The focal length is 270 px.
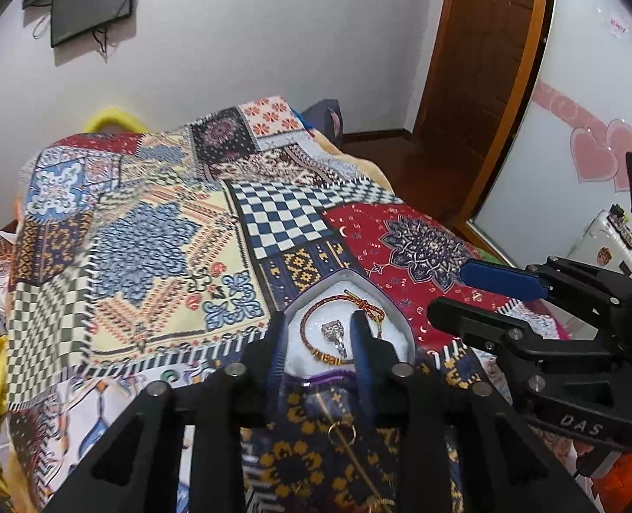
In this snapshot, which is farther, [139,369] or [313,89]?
[313,89]

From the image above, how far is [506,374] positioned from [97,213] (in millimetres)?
473

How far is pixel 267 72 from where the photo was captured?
1126mm

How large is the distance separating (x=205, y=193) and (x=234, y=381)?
277 mm

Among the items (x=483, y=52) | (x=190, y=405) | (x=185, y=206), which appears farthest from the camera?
(x=483, y=52)

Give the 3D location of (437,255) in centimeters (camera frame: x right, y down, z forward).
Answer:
(13.1, 0.0, 26.6)

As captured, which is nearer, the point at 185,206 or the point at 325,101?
the point at 185,206

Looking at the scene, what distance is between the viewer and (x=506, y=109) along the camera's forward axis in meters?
0.72

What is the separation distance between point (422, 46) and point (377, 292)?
82.49 inches

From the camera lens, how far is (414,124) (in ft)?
6.10

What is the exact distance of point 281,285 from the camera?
0.780ft

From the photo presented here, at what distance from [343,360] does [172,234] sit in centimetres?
20.4

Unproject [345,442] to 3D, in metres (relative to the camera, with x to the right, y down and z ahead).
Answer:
(0.020, 0.126, 0.148)

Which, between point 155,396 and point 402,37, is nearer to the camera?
point 155,396

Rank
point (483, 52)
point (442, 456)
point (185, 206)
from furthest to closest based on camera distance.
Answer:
point (483, 52) → point (185, 206) → point (442, 456)

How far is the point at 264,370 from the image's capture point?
0.276 feet

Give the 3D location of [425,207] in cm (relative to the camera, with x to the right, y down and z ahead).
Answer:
(62.7, -28.0, 141.6)

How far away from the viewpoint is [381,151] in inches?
70.93

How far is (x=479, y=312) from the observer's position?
10.5 centimetres

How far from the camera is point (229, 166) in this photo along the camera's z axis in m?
0.51

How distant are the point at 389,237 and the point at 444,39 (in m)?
1.97

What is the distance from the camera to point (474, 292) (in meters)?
0.23

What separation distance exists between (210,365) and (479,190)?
1212mm
